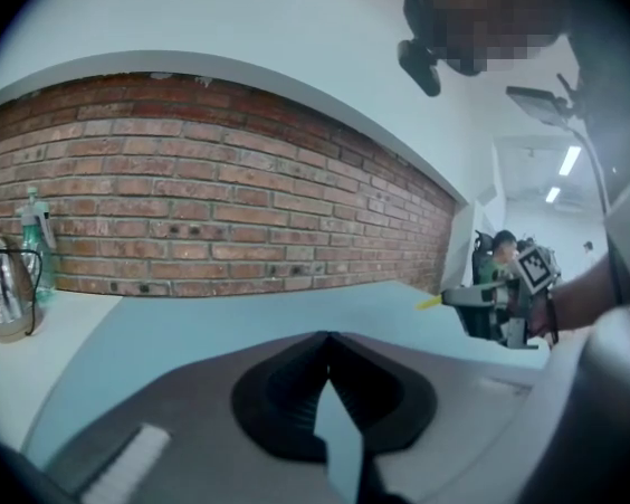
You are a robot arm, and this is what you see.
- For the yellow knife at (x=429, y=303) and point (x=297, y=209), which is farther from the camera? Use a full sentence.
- Comparing how far the yellow knife at (x=429, y=303) and point (x=297, y=209) are from the camera, the farther is point (x=297, y=209).
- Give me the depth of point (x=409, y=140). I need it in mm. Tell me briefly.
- From the viewpoint of this photo, point (x=409, y=140) is 596mm away.
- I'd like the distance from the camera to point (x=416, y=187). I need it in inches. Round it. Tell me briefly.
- In this image, the depth of point (x=416, y=187) is roughly 36in.
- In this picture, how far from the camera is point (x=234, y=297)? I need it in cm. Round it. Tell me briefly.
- From the viewpoint of this photo, point (x=234, y=297) is 52cm away.
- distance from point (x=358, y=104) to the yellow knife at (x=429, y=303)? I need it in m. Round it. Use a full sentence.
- In the real scene, point (x=358, y=104) and the yellow knife at (x=429, y=303) are separated by 0.62m, point to point.
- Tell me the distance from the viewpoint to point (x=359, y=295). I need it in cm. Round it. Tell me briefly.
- Point (x=359, y=295) has a depth from the camera of 68cm.
